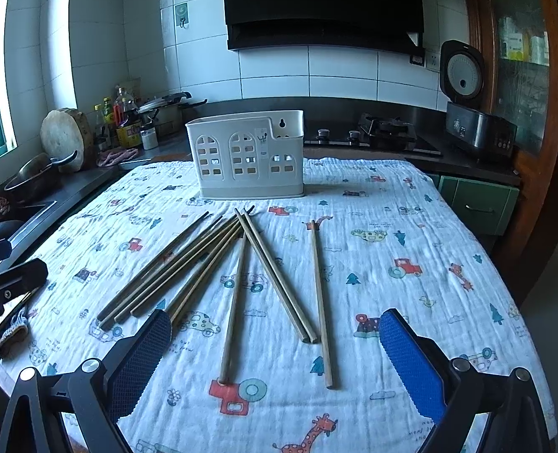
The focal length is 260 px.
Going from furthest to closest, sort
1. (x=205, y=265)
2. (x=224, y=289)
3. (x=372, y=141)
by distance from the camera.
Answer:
(x=372, y=141) > (x=205, y=265) > (x=224, y=289)

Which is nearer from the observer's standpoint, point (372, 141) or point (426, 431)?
point (426, 431)

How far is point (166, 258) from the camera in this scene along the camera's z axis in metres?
0.32

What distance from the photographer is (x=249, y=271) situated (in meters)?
0.29

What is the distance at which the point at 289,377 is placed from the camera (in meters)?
0.18

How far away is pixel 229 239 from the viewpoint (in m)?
0.33

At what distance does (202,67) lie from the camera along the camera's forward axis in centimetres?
107.5

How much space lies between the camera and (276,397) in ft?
0.55

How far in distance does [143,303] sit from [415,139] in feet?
3.27

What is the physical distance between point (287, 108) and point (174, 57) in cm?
66.2

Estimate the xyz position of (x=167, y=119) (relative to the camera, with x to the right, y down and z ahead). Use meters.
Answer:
(-0.512, -0.502, 1.045)

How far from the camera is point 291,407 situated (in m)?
0.16

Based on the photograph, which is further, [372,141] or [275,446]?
[372,141]

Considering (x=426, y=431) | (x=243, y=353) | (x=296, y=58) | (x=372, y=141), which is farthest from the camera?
(x=296, y=58)

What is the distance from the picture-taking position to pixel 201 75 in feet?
3.60

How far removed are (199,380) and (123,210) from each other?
1.332 ft

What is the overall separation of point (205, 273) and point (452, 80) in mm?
1212

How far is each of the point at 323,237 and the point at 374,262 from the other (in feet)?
0.25

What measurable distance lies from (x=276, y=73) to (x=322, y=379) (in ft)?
4.06

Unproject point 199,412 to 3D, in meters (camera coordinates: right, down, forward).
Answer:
(-0.060, 0.141, 0.153)

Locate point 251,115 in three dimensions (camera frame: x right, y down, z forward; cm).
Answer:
(-4.7, -19.7, 42.7)

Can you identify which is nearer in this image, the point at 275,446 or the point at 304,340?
the point at 275,446

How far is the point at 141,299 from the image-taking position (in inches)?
9.90
